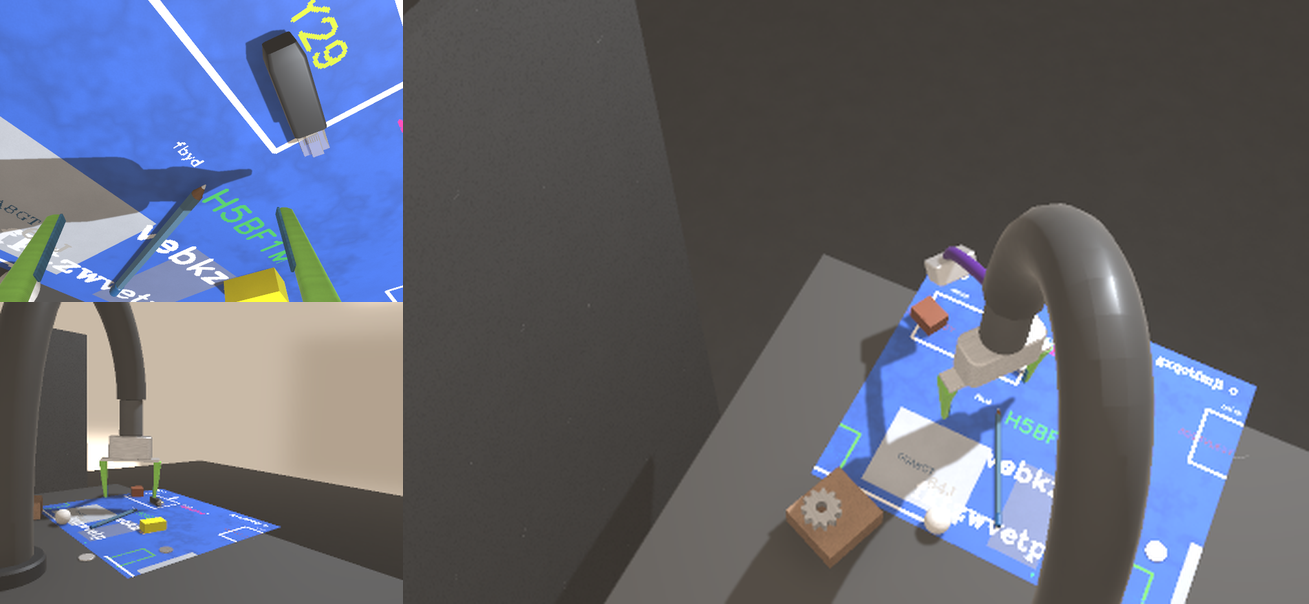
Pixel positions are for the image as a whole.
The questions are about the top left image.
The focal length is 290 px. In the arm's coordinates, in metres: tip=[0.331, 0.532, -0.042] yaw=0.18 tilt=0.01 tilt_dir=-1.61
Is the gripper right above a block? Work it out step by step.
Block: at (256, 287)
Where the gripper would land: (174, 170)
Gap right in the image ≈ 0.052 m
Gap up in the image ≈ -0.109 m
Image right, in the arm's axes = (cos(yaw), sin(yaw)) = (cos(0.18), sin(0.18)) = (0.984, 0.179)
Image up, in the arm's axes = (-sin(yaw), cos(yaw)) = (-0.179, 0.984)
Move = gap right * image right + gap up * image up = 0.052 * (0.984, 0.179) + (-0.109) * (-0.179, 0.984) = (0.071, -0.098) m
Goal = tip + move = (0.331, 0.532) + (0.071, -0.098) = (0.402, 0.434) m
Length of the move = sqrt(0.071^2 + (-0.098)^2) = 0.121 m
Lined up (within 0.02 m)? 0.121 >= 0.02, so no
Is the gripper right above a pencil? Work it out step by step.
Pencil: at (158, 239)
Where the gripper would land: (174, 170)
Gap right in the image ≈ -0.012 m
Gap up in the image ≈ -0.051 m
Image right, in the arm's axes = (cos(yaw), sin(yaw)) = (cos(0.18), sin(0.18)) = (0.984, 0.179)
Image up, in the arm's axes = (-sin(yaw), cos(yaw)) = (-0.179, 0.984)
Move = gap right * image right + gap up * image up = -0.012 * (0.984, 0.179) + (-0.051) * (-0.179, 0.984) = (-0.003, -0.052) m
Goal = tip + move = (0.331, 0.532) + (-0.003, -0.052) = (0.328, 0.480) m
Length of the move = sqrt((-0.003)^2 + (-0.052)^2) = 0.052 m
Lined up (within 0.02 m)? 0.052 >= 0.02, so no
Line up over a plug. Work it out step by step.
Plug: at (296, 91)
Where the gripper would land: (174, 170)
Gap right in the image ≈ 0.049 m
Gap up in the image ≈ 0.053 m
Image right, in the arm's axes = (cos(yaw), sin(yaw)) = (cos(0.18), sin(0.18)) = (0.984, 0.179)
Image up, in the arm's axes = (-sin(yaw), cos(yaw)) = (-0.179, 0.984)
Move = gap right * image right + gap up * image up = 0.049 * (0.984, 0.179) + 0.053 * (-0.179, 0.984) = (0.039, 0.061) m
Goal = tip + move = (0.331, 0.532) + (0.039, 0.061) = (0.370, 0.593) m
Length of the move = sqrt(0.039^2 + 0.061^2) = 0.072 m
Already lined up (within 0.02 m)? 0.072 >= 0.02, so no
